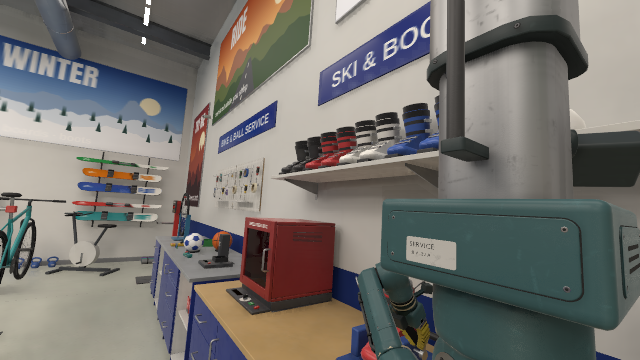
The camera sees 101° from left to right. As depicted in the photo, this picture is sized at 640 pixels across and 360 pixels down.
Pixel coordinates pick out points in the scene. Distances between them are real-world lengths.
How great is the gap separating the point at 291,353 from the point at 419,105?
120.7 cm

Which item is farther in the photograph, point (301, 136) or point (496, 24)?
point (301, 136)

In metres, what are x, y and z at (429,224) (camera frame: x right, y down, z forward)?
(0.104, 0.042, 0.252)

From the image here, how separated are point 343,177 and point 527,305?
1.519 m

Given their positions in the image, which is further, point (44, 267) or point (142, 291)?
point (44, 267)

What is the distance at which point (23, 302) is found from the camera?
3.592 meters

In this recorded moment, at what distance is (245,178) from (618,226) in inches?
134.23

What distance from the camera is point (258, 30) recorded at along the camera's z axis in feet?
11.914

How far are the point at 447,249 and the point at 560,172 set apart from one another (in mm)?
120

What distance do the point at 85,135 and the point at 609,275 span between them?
26.321 feet

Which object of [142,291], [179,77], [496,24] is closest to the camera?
[496,24]

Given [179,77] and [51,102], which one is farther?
[179,77]

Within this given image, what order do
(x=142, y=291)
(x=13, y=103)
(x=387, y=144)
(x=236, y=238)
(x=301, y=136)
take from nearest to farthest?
1. (x=387, y=144)
2. (x=301, y=136)
3. (x=236, y=238)
4. (x=142, y=291)
5. (x=13, y=103)

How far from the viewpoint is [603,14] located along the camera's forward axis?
35.27 inches

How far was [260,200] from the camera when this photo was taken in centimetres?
296.2

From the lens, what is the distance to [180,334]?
2466mm

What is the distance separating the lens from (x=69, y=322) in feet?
10.199

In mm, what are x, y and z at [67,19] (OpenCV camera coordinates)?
(-4486, -2852, 4721)

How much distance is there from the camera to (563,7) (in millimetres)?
236

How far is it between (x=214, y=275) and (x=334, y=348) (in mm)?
1389

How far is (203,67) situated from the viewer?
6806 mm

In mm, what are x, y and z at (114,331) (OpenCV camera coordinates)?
(-2292, 1690, 2964)

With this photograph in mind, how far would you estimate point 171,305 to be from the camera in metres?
2.569
